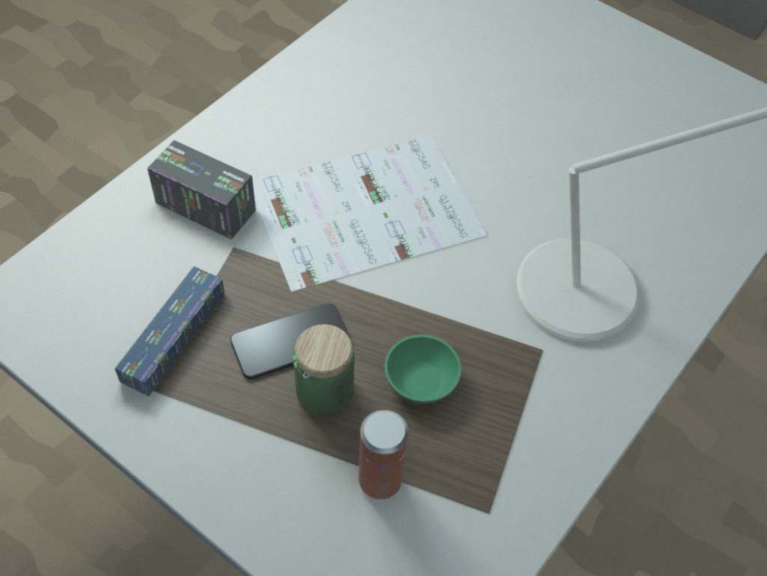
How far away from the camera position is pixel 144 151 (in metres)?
2.273

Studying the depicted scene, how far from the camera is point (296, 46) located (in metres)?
1.607

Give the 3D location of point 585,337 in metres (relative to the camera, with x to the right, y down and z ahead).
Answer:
(0.269, 0.065, 1.278)

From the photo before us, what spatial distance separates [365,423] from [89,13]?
1887 mm

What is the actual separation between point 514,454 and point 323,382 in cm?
25.7

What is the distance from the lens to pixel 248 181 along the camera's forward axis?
1335 millimetres

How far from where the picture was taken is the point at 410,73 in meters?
1.581

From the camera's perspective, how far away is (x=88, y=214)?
1.385 meters

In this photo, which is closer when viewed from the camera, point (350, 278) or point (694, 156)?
point (350, 278)

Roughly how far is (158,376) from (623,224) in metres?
0.698

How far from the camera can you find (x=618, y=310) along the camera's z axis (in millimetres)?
1301

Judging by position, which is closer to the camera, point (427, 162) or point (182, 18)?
point (427, 162)

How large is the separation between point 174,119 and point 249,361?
1248 mm

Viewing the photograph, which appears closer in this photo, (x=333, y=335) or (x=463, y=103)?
(x=333, y=335)

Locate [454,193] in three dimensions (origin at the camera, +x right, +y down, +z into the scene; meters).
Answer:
(0.106, -0.140, 1.431)

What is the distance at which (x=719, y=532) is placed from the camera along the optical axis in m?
1.781

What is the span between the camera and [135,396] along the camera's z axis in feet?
3.999

